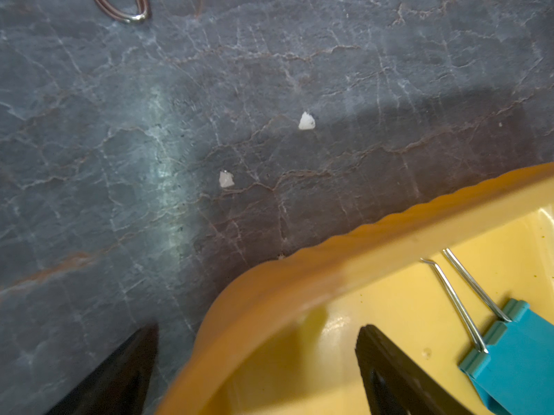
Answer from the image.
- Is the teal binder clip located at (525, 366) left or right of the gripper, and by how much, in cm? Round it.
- Right 14 cm
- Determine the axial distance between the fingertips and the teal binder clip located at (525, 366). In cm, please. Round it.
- Around 1 cm
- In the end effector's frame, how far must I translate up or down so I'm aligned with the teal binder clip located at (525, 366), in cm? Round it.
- Down 4 cm
